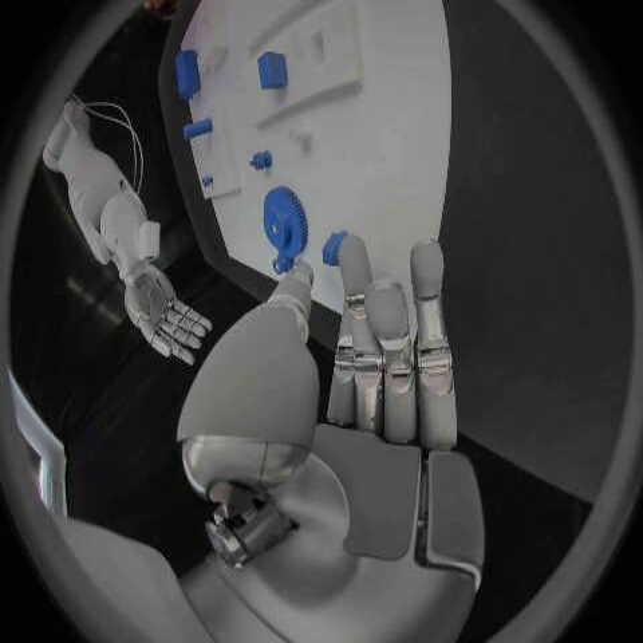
**Where in the image do you see a gear, and how far from the camera (in millimeters)? Not visible? Then just say 'none'.**
(283,227), 164 mm

**what is distance of the spot at (219,223) to the camera
Reply in plain English.**
From where the picture was taken, the spot at (219,223) is about 307 mm away.

